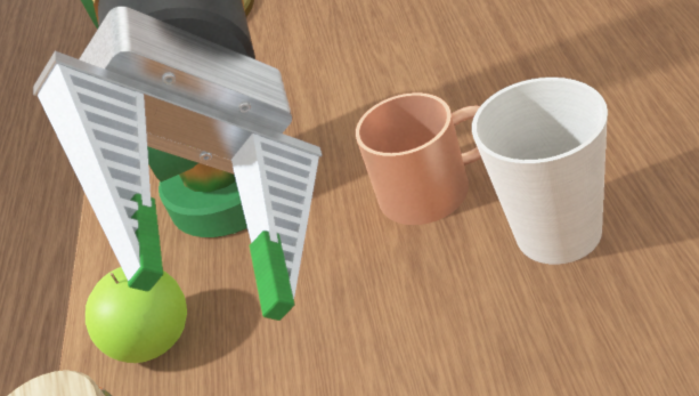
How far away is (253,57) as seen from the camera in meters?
0.39

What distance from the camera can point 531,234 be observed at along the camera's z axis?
2.142ft

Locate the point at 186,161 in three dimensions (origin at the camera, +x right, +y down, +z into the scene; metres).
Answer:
(-0.134, -0.030, 0.753)

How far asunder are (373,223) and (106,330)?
22.7 cm

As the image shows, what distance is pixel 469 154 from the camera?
29.64 inches

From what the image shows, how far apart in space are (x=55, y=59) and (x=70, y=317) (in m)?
0.49

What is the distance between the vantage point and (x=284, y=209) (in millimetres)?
360

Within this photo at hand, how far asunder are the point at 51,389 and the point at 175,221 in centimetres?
27.1

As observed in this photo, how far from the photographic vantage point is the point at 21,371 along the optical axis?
82.99 inches

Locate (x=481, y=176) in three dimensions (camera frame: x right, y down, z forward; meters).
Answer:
(0.111, -0.018, 0.763)

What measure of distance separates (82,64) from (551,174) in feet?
1.15

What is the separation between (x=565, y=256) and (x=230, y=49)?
364 millimetres

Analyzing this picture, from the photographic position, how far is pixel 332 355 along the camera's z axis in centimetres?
66.7

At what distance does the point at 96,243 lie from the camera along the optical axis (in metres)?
0.84

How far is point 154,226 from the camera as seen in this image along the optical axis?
0.31 metres

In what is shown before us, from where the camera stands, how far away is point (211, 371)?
68.7 centimetres

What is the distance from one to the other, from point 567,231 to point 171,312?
11.57 inches

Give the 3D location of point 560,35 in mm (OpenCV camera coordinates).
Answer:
(204, -157, 880)
